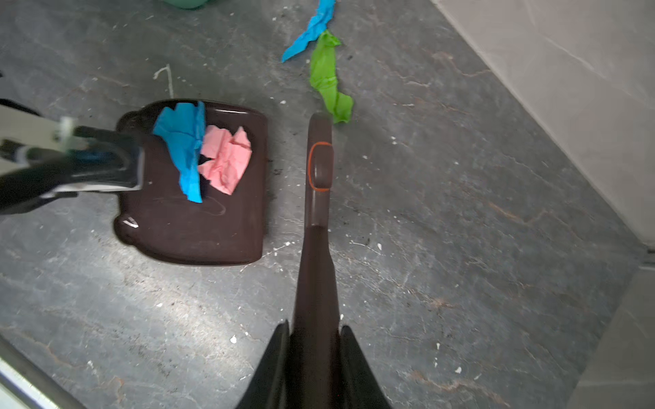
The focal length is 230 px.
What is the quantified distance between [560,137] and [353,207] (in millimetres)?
392

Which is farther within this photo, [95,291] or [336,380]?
[95,291]

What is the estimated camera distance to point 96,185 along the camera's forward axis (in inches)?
5.73

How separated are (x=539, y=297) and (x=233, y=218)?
0.48 m

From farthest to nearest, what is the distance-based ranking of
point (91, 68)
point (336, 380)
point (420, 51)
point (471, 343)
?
point (420, 51)
point (471, 343)
point (91, 68)
point (336, 380)

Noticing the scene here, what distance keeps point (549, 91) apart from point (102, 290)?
0.69m

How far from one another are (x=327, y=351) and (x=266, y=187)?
25.4 cm

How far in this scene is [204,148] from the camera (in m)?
0.26

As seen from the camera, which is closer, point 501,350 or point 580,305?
point 501,350

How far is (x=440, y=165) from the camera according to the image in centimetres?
35.4

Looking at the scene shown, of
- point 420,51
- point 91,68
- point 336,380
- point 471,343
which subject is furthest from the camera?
point 420,51

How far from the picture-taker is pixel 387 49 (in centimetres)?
35.4

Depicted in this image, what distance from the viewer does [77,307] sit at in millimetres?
265

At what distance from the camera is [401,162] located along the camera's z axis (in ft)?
1.13

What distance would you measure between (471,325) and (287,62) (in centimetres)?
45.3

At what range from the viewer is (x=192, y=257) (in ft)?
0.90

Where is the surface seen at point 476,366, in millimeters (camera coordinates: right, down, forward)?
(242, 224, 339)

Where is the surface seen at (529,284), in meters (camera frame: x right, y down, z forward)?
(0.345, 0.118, 0.364)

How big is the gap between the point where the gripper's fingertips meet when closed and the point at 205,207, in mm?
225

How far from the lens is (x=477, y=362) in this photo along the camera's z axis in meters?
0.34

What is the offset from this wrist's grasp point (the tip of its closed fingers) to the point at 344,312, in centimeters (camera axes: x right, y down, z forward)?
(4.4, 8.7, 22.0)

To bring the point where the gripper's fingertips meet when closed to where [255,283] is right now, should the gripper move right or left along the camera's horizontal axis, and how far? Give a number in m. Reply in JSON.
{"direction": "left", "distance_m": 0.074}

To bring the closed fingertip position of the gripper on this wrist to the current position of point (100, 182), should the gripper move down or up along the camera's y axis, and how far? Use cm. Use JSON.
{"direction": "up", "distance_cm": 6.4}

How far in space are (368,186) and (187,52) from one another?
29.8 centimetres

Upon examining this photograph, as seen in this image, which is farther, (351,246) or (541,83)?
(541,83)

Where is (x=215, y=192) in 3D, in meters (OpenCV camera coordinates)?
(-0.116, -0.014, 0.275)

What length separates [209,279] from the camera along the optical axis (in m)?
0.29
